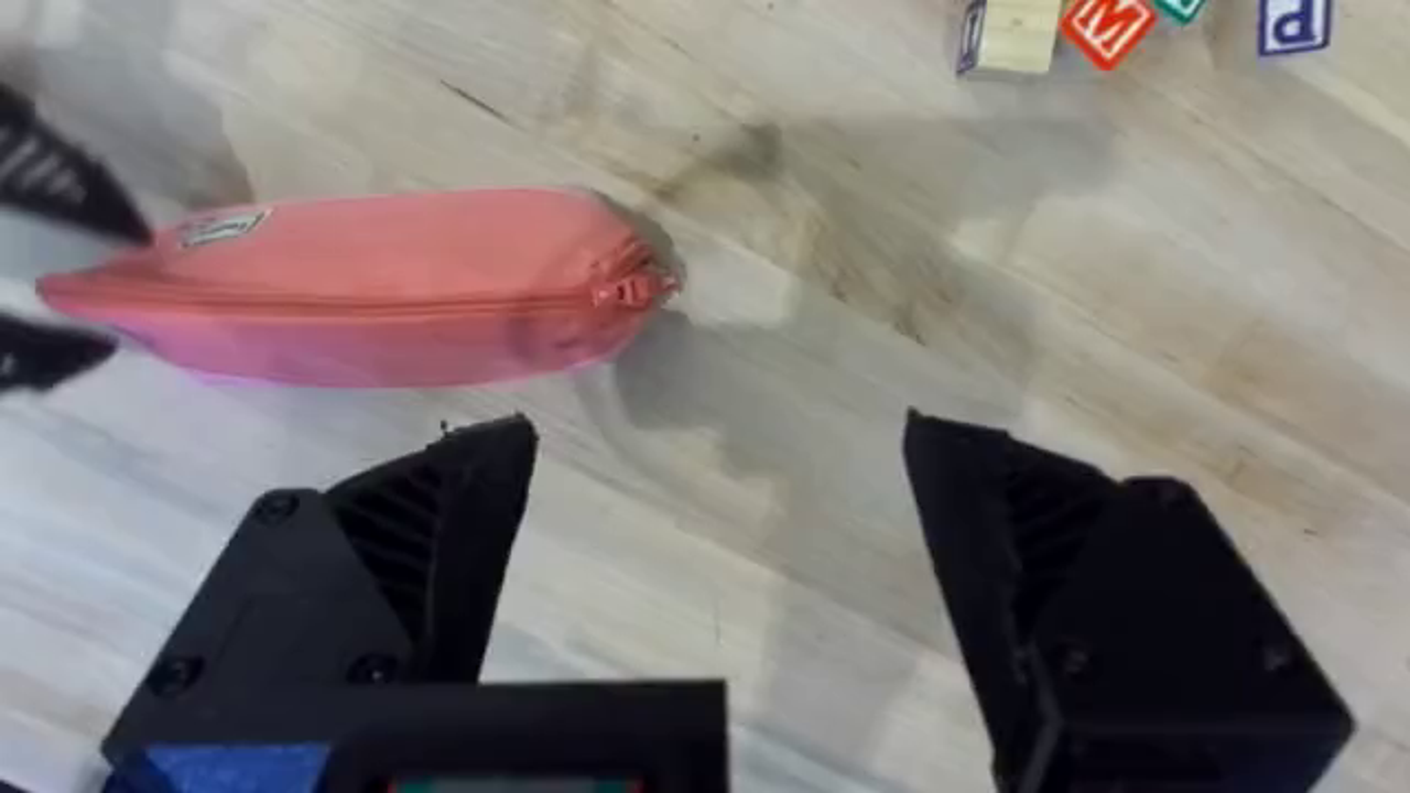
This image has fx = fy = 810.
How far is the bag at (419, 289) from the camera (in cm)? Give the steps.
Real size ≈ 22.9 cm
Opposite edges: (55, 308), (671, 277)
Size in pixels = √((671 − 55)² + (308 − 277)²) = 617 px
Distance from the camera = focal length × real size / size in pixels = 810 × 22.9 / 617 = 30.1 cm
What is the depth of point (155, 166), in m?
0.370
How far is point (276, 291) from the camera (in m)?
0.300
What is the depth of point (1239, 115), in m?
0.362
